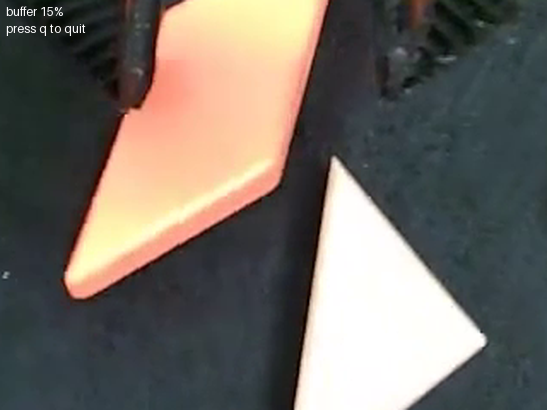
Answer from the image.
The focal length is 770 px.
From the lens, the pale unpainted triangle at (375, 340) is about eleven centimetres away.
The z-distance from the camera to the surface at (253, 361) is twelve centimetres.
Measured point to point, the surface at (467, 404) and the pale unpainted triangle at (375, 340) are two centimetres apart.
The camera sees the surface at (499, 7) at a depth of ten centimetres.
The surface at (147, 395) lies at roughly twelve centimetres from the camera.
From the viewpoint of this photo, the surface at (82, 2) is ten centimetres away.
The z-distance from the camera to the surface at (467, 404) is eleven centimetres.
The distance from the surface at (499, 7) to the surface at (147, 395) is eight centimetres.
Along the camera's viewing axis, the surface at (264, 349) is twelve centimetres out.
